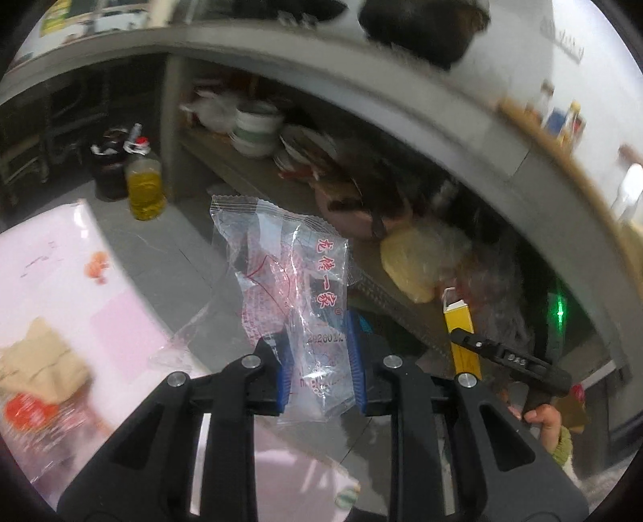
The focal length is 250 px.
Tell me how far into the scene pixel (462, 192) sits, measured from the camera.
approx. 665 millimeters
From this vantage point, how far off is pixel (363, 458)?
approx. 538 millimeters
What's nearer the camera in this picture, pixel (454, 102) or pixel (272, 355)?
pixel (272, 355)
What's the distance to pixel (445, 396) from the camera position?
approx. 63 millimeters
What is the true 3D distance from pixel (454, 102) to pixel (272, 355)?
approx. 319 millimeters
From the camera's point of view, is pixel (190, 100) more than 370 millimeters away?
yes
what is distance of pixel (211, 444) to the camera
approx. 42 millimeters
